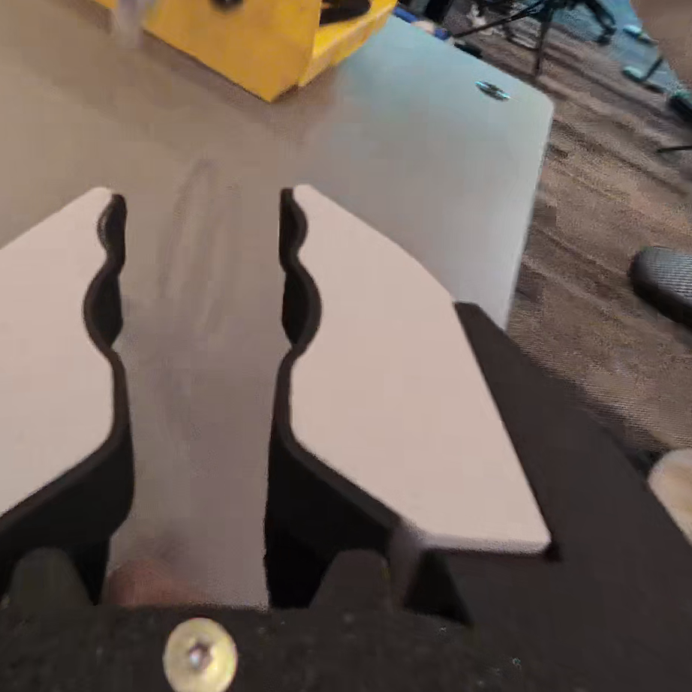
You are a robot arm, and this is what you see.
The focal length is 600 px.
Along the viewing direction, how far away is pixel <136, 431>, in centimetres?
The depth is 22.1 cm.
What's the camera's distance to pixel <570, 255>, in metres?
Approximately 1.974 m.
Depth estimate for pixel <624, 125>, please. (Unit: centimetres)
About 305.8 cm from the camera.
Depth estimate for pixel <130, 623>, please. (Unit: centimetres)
Roughly 5.3 cm.
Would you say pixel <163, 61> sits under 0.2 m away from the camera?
no
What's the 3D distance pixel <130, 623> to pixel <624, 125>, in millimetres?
It comes to 3443 mm.
